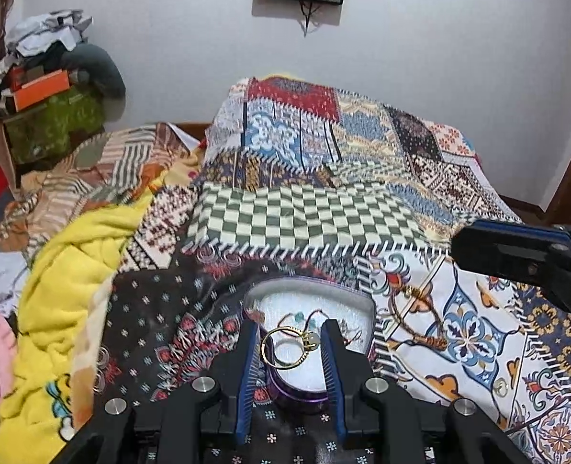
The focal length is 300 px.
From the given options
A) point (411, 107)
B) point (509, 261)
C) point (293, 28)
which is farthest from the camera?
point (411, 107)

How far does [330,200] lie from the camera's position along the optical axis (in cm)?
35.2

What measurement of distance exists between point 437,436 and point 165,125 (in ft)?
3.351

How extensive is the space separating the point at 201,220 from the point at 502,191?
2.217 m

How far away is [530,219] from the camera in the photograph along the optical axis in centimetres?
167.0

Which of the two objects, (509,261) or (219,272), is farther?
(219,272)

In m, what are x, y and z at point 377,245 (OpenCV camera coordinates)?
(0.093, 0.013, 0.287)

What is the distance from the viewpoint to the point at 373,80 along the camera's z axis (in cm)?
133.7

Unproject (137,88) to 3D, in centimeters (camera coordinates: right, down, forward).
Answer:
(-80.8, -80.1, 132.8)

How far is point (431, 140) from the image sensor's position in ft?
2.393

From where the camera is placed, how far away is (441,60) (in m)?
1.209

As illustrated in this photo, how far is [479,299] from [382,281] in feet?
0.385

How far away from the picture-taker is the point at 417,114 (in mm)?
1433

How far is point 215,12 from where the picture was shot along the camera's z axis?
110.6cm

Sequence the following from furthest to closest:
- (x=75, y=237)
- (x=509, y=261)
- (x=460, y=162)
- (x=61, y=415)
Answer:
(x=460, y=162), (x=75, y=237), (x=61, y=415), (x=509, y=261)

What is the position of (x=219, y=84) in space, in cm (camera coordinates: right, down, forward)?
(-33.8, -76.4, 136.4)

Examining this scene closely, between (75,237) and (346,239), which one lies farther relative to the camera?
(75,237)

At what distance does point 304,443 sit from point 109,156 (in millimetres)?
968

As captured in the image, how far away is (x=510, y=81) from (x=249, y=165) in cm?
175.7

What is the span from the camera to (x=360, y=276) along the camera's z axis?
0.899ft

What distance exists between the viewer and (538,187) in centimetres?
165.3

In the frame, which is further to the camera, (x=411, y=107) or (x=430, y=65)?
(x=411, y=107)

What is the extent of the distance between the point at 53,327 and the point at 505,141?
221.1 centimetres
